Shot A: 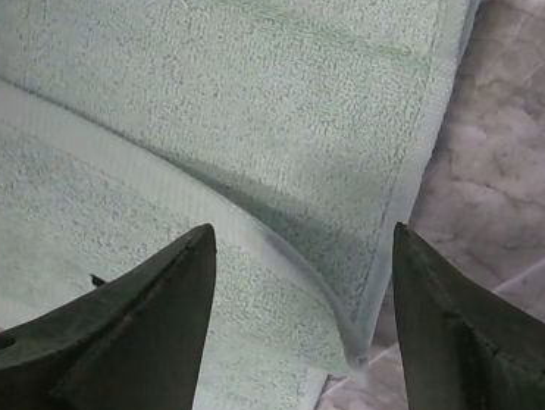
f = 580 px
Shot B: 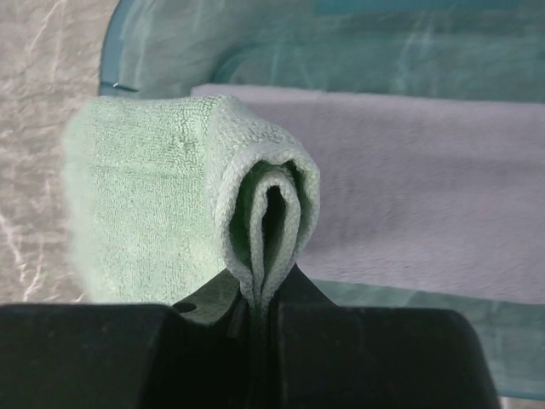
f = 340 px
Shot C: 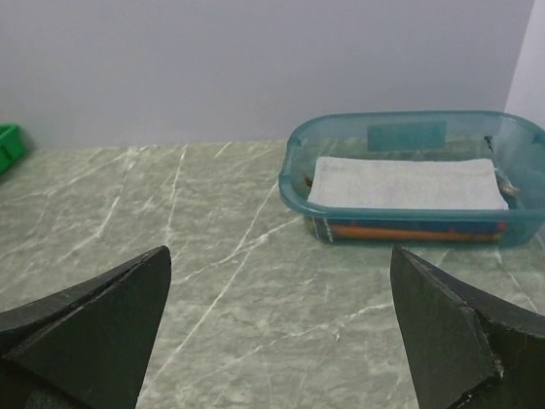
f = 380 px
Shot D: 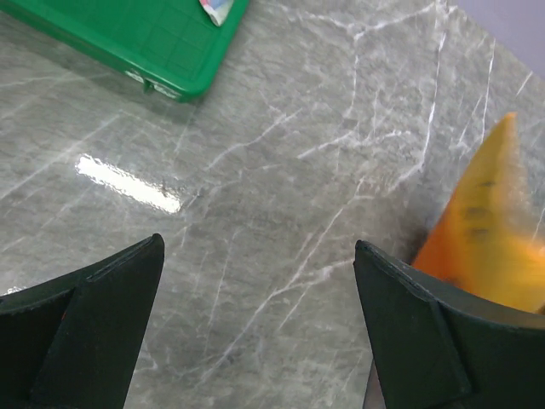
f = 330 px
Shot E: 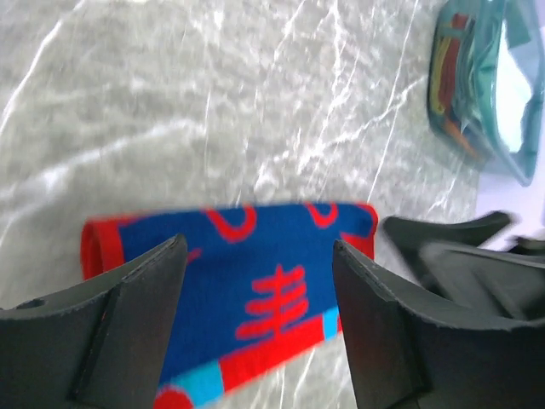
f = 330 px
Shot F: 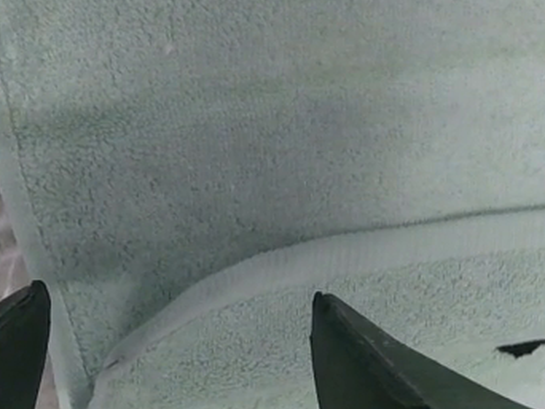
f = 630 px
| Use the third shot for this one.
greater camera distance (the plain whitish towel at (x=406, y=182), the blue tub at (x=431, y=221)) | The plain whitish towel. |
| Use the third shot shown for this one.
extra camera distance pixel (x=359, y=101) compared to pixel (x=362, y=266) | 20.3 cm. |
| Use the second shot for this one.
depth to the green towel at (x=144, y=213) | 18.6 cm. |
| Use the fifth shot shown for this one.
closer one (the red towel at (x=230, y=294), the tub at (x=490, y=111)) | The red towel. |
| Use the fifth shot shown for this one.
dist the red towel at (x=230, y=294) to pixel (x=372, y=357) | 13.9 cm. |
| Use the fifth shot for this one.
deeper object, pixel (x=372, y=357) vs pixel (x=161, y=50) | Pixel (x=161, y=50). |
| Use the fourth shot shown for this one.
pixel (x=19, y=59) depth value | 28.4 cm. |
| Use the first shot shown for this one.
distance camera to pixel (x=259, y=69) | 17.3 cm. |
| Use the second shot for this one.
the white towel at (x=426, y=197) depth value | 22.0 cm. |
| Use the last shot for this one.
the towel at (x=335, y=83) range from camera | 18.4 cm. |
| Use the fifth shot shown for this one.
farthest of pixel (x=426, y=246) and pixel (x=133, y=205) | Pixel (x=426, y=246). |
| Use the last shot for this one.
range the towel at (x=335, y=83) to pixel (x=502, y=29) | 5.4 cm. |
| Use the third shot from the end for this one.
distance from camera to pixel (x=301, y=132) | 37.5 cm. |
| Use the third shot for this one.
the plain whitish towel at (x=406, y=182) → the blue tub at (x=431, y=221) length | 9.0 cm. |
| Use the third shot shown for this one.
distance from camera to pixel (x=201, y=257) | 53.7 cm. |
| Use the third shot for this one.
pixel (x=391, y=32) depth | 60.6 cm. |
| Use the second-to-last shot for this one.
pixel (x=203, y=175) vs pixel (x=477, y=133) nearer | Pixel (x=203, y=175). |
